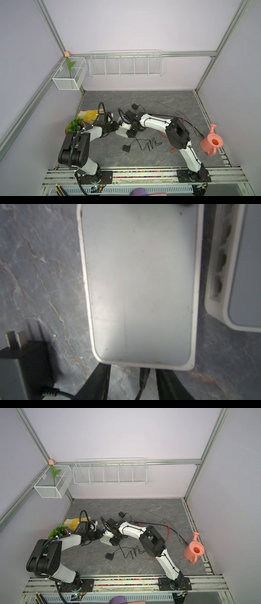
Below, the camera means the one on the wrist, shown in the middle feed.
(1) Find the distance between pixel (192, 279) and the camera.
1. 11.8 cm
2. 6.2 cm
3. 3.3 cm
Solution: 2
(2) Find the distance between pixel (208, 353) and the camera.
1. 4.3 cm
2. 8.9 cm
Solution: 2
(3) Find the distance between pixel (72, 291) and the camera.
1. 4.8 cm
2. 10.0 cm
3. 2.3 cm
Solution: 2
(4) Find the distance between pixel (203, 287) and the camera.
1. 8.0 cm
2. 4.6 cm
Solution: 1
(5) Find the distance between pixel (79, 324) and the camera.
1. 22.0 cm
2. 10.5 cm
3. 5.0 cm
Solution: 2
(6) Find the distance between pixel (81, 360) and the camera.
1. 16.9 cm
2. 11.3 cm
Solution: 2
